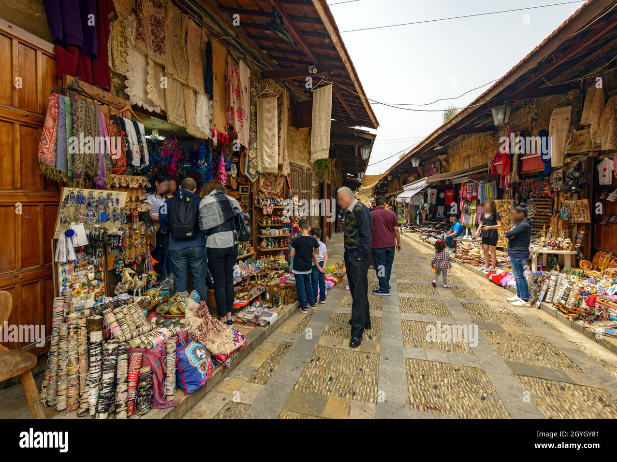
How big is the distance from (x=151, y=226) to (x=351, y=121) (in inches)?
293

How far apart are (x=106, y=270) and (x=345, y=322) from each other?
3.26 metres

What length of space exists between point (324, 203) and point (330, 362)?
29.8ft

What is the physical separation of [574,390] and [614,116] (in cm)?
557

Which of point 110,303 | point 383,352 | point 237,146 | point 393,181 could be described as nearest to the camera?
point 110,303

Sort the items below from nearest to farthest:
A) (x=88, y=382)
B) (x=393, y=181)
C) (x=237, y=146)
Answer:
(x=88, y=382), (x=237, y=146), (x=393, y=181)

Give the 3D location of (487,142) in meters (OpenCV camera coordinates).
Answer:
(6.27, -3.10, 10.06)

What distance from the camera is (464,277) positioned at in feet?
24.2

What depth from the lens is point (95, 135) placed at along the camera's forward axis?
2868 mm

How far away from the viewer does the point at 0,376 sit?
187 centimetres

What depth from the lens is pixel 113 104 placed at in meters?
3.15

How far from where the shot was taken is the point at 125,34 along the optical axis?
3.21 metres

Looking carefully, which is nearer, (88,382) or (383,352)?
(88,382)

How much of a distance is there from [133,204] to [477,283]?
282 inches

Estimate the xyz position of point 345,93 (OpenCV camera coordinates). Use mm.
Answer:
(926, -3409, 7103)

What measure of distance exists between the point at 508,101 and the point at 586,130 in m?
1.69

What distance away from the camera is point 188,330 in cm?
290

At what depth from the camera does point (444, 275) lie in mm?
6342

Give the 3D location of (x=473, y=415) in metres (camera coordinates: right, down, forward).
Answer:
(1.41, 1.59, 2.45)

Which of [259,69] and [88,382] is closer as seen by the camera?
[88,382]

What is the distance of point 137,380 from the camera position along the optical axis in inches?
91.4

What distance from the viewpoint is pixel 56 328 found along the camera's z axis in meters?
2.37

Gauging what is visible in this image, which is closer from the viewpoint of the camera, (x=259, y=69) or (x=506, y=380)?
(x=506, y=380)
